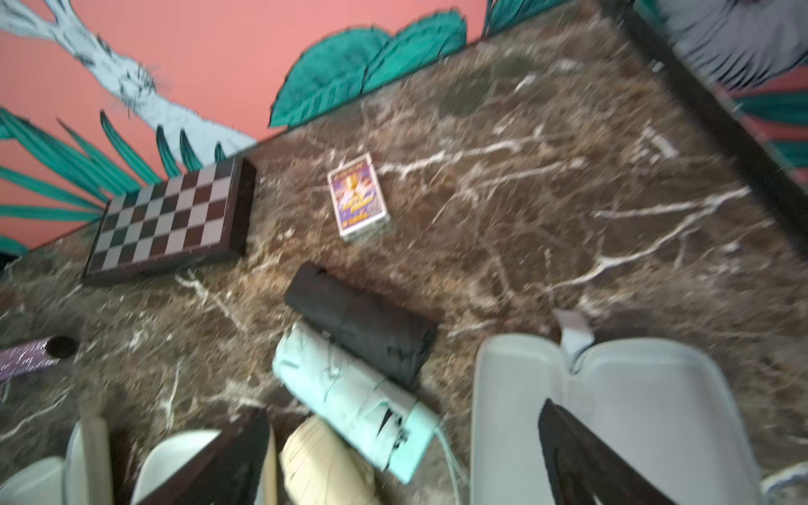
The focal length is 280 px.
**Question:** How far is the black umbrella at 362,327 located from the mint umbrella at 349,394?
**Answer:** About 5.3cm.

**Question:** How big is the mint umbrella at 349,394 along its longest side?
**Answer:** About 16.4cm.

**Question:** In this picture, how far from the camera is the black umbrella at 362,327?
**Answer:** About 26.3cm.

